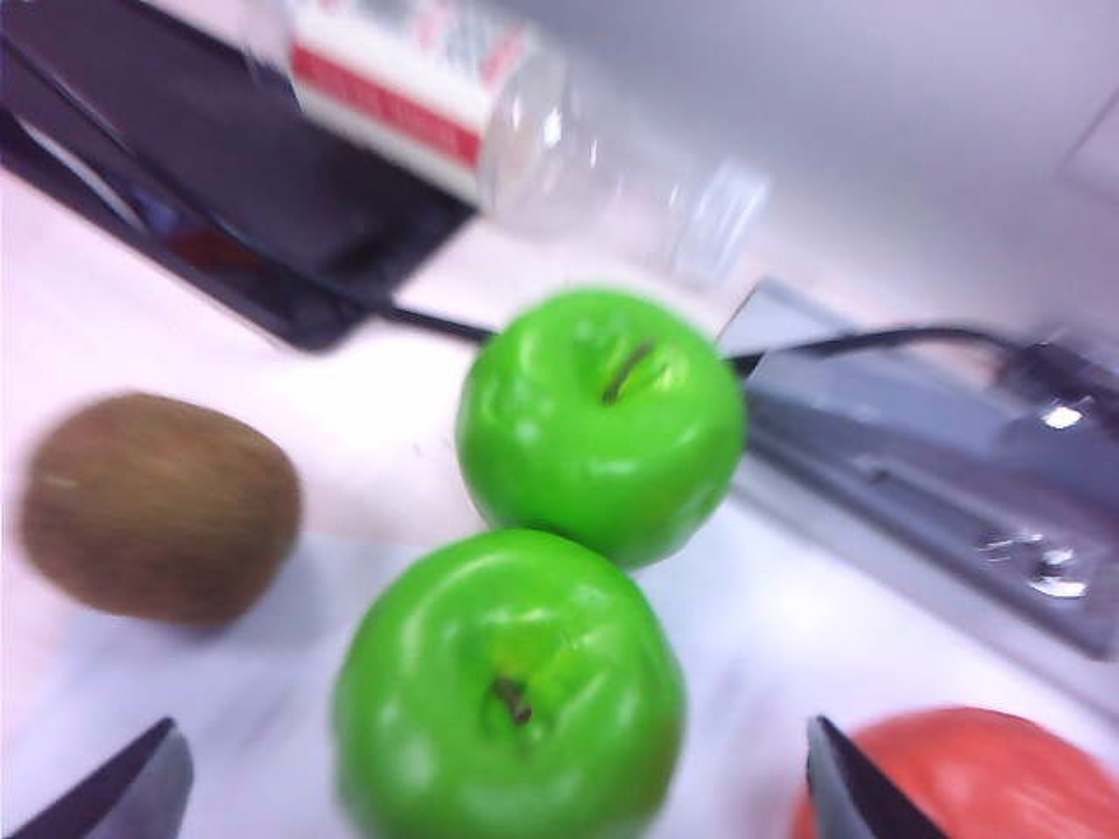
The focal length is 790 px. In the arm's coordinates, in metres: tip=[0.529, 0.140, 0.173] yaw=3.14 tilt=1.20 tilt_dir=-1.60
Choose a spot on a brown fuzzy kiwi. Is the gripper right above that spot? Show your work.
Brown fuzzy kiwi: at (161, 506)
Spot straight below the gripper: (496, 827)
Gap right in the picture ≈ -0.088 m
Gap up in the picture ≈ 0.071 m
Picture right, in the arm's axes = (cos(yaw), sin(yaw)) = (cos(3.14), sin(3.14)) = (-1.000, 0.002)
Picture up, in the arm's axes = (-sin(yaw), cos(yaw)) = (-0.002, -1.000)
Move = gap right × picture right + gap up × picture up = -0.088 × (-1.000, 0.002) + 0.071 × (-0.002, -1.000) = (0.088, -0.071) m
Goal = tip + move = (0.529, 0.140) + (0.088, -0.071) = (0.617, 0.069) m
Distance to move = √(0.088² + (-0.071)²) = 0.113 m
Lined up (within 0.02 m)? 0.113 ≥ 0.02, so no
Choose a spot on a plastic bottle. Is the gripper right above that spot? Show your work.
Plastic bottle: at (448, 86)
Spot straight below the gripper: (496, 827)
Gap right in the picture ≈ -0.034 m
Gap up in the picture ≈ 0.231 m
Picture right, in the arm's axes = (cos(yaw), sin(yaw)) = (cos(3.14), sin(3.14)) = (-1.000, 0.002)
Picture up, in the arm's axes = (-sin(yaw), cos(yaw)) = (-0.002, -1.000)
Move = gap right × picture right + gap up × picture up = -0.034 × (-1.000, 0.002) + 0.231 × (-0.002, -1.000) = (0.034, -0.231) m
Goal = tip + move = (0.529, 0.140) + (0.034, -0.231) = (0.563, -0.091) m
Distance to move = √(0.034² + (-0.231)²) = 0.233 m
Lined up (within 0.02 m)? 0.233 ≥ 0.02, so no
